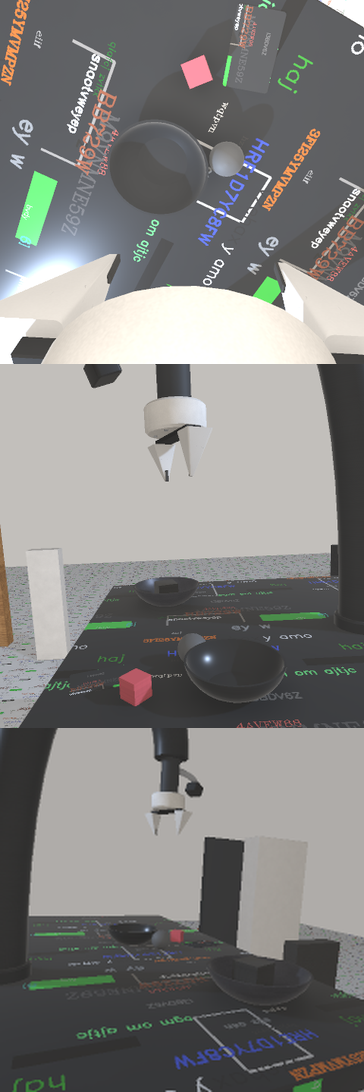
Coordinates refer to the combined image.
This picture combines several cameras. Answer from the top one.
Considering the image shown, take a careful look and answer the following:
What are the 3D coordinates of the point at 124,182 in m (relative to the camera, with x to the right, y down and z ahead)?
(-0.073, 0.001, 0.376)

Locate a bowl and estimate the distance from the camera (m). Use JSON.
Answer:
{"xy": [158, 168], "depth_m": 0.383}

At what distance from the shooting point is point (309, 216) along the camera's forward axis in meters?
0.39

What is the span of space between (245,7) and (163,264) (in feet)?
1.17

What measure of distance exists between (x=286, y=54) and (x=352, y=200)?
0.687 ft

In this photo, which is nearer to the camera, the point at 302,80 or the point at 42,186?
the point at 302,80

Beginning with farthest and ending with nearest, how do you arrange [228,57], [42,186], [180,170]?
[42,186], [180,170], [228,57]

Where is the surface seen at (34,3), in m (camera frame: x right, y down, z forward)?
(-0.164, -0.199, 0.333)

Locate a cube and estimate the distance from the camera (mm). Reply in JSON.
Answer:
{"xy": [196, 71], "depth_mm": 313}

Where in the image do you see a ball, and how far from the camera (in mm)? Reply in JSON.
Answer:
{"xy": [226, 158], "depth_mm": 329}

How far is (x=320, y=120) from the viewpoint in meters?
0.34

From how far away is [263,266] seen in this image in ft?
1.40

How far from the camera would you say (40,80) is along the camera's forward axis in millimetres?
363

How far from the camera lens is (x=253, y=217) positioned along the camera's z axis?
1.308 ft

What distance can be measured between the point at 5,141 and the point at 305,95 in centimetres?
38.9

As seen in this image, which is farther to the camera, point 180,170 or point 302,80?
point 180,170

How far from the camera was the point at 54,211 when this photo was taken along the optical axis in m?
0.43

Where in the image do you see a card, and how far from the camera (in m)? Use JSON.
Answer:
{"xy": [253, 48], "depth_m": 0.321}

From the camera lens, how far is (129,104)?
361 millimetres

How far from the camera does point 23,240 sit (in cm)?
45.5

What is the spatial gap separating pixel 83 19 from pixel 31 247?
33.3 cm
